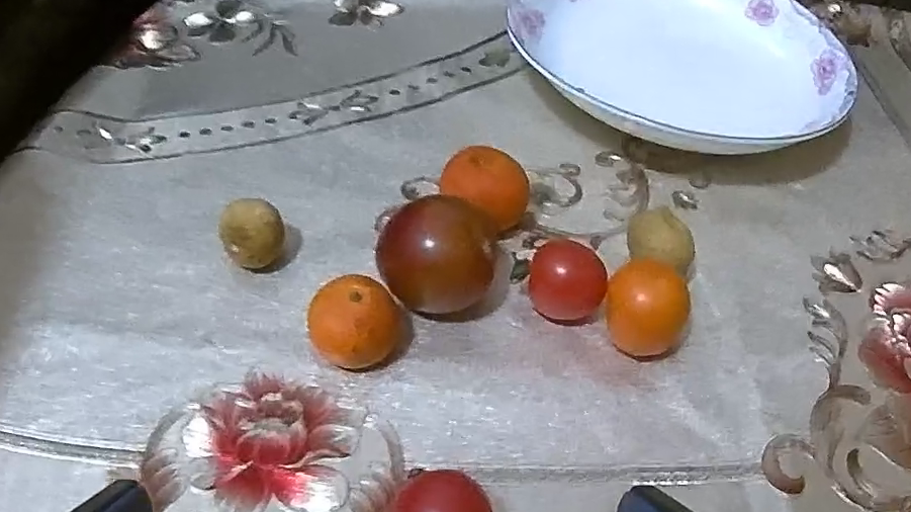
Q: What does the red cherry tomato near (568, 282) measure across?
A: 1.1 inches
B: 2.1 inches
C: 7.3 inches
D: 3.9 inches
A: A: 1.1 inches
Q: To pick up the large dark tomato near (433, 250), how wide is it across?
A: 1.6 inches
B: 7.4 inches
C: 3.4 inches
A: A: 1.6 inches
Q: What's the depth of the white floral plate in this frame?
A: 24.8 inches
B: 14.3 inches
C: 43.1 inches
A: B: 14.3 inches
